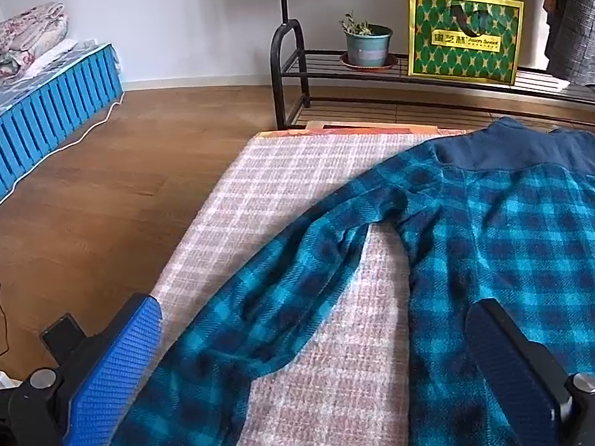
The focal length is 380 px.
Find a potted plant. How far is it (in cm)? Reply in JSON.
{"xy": [368, 41], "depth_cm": 104.9}
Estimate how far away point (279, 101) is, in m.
1.110
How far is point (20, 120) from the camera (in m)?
1.170
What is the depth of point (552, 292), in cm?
35.2
